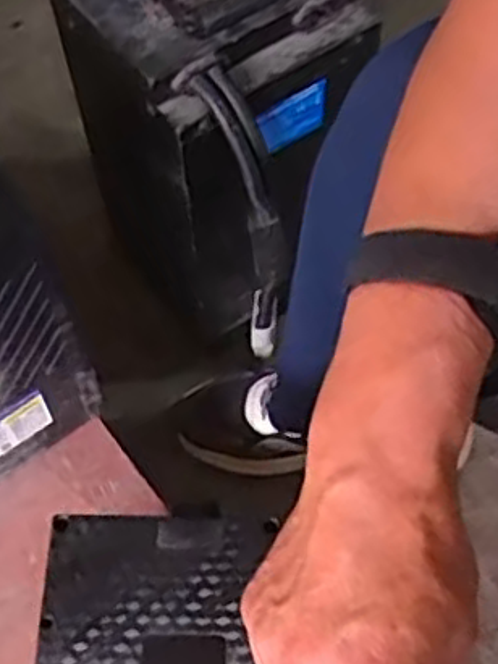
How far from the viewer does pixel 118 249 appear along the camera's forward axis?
0.994 meters

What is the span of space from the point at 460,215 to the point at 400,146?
0.148 ft

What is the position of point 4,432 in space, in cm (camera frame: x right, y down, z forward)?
(-18.9, 7.8, 70.3)

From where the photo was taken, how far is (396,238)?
1.232 feet

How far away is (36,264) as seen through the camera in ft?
1.937

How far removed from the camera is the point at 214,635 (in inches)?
21.01

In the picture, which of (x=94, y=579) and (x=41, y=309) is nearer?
(x=94, y=579)

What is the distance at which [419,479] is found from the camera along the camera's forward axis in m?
0.344

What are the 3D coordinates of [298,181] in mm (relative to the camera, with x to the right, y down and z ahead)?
(41, -126, 784)

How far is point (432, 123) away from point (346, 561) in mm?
177

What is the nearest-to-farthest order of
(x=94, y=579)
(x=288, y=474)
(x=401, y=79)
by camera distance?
1. (x=401, y=79)
2. (x=94, y=579)
3. (x=288, y=474)

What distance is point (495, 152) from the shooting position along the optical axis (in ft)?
1.207

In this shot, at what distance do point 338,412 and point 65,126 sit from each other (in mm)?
821

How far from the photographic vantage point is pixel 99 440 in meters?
0.768

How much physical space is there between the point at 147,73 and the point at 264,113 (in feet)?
0.341

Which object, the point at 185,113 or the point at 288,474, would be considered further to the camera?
the point at 288,474

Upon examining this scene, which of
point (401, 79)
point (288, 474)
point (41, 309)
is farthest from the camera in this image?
point (288, 474)

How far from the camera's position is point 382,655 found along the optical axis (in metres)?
0.323

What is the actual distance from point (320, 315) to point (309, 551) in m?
0.287

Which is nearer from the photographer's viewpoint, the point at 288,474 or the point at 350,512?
the point at 350,512

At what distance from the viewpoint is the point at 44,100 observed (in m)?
1.118

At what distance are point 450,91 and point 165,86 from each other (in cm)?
33.1

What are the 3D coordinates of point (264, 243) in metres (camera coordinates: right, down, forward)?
(0.012, -0.071, 0.750)
